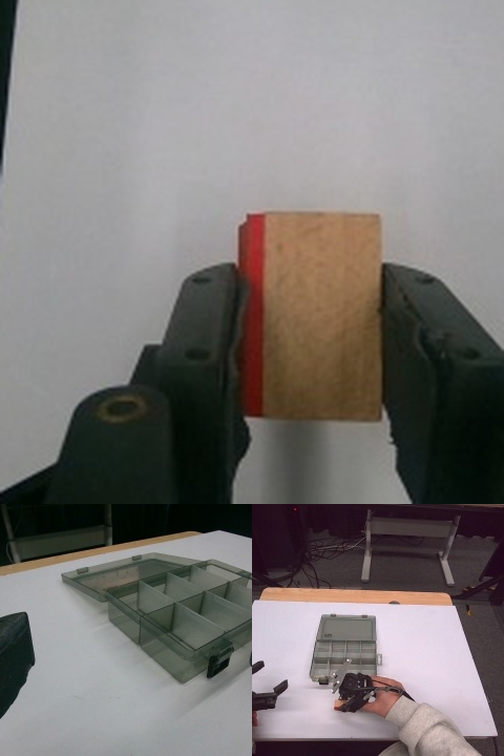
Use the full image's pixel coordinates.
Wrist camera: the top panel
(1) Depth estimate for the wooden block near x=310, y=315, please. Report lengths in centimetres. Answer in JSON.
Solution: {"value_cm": 8.5}
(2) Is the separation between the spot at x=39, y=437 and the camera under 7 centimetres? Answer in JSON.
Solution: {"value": false}
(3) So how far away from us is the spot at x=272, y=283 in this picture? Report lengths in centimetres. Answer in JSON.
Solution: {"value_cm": 8.6}
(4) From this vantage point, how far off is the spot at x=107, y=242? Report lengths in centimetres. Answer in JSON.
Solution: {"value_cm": 14.6}
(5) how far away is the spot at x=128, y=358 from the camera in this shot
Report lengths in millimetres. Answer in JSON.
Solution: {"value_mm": 139}
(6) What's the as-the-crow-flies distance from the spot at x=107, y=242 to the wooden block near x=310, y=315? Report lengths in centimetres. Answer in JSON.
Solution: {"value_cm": 7.6}
